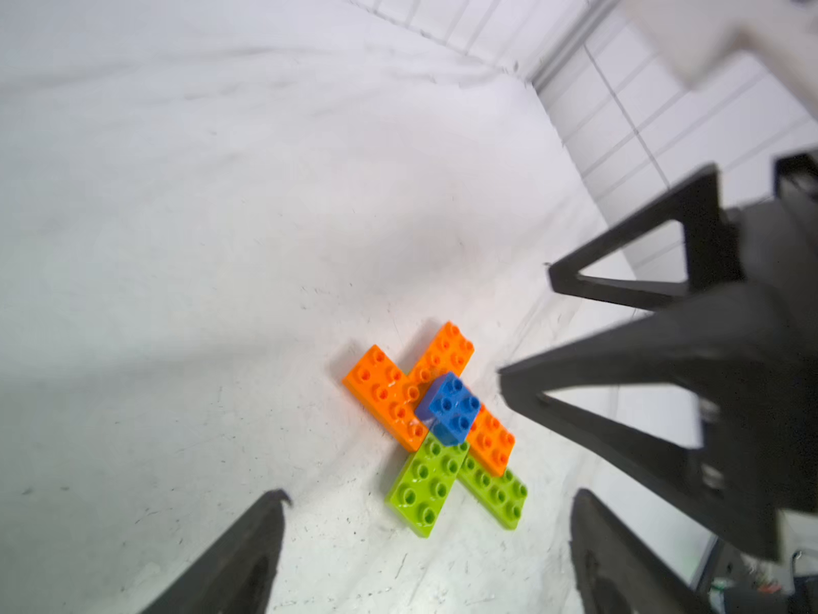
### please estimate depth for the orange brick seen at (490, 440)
9.6 inches

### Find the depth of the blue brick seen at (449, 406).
8.8 inches

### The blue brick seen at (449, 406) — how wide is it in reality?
1.5 inches

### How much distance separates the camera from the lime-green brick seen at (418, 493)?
8.0 inches

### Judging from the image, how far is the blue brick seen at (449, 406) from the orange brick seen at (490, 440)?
1.8 inches

